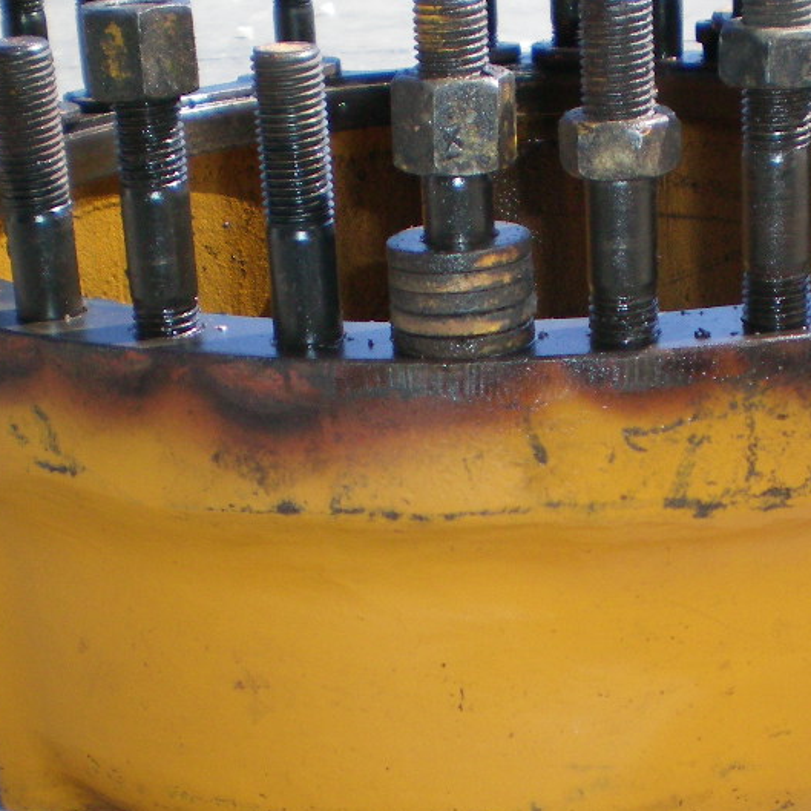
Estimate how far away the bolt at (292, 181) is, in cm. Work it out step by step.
Edges: (286, 42), (310, 357)
True size ≈ 11.3 cm
Size in pixels = √((310 − 286)² + (357 − 42)²) = 316 px
Focal length ≈ 2150 px
Distance from the camera = focal length × true size / size in pixels = 2150 × 11.3 / 316 = 76.9 cm
